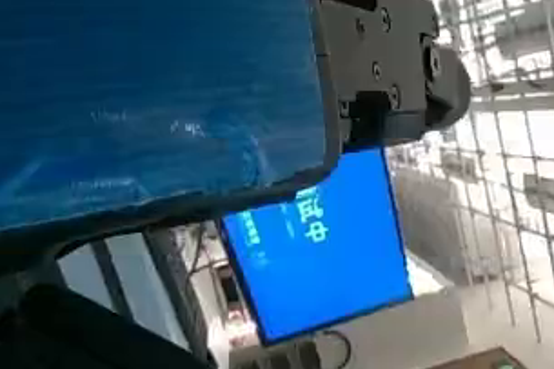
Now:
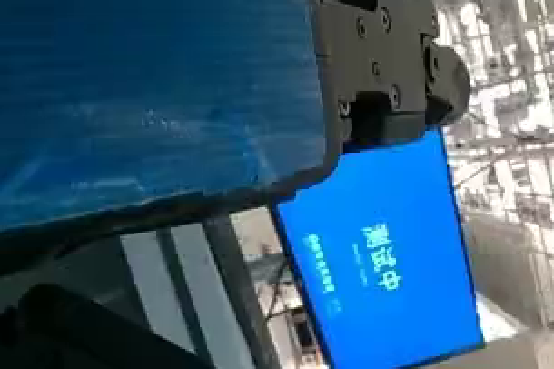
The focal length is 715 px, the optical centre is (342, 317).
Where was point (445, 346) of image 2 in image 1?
[373, 300]
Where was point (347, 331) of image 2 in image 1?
[274, 285]
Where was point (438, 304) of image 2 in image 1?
[367, 257]
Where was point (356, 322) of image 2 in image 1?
[284, 276]
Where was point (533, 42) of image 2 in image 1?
out of view
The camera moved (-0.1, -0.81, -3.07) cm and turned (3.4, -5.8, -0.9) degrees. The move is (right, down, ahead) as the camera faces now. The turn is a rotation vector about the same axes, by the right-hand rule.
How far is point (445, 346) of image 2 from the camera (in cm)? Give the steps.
Match in image 1: (373, 300)
Lens distortion: small
Without the rotation = (373, 300) rotated by (-3.4, 5.8, 0.9) degrees = (446, 344)
Shift in y = 344 - 346 = -2 px, too small to triangulate
Depth: about 154.7 cm
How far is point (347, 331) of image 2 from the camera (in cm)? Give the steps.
Match in image 1: (274, 285)
Lens distortion: small
Without the rotation = (274, 285) rotated by (-3.4, 5.8, 0.9) degrees = (347, 327)
Shift in y = 327 - 331 = -4 px, too small to triangulate
Depth: about 149.8 cm
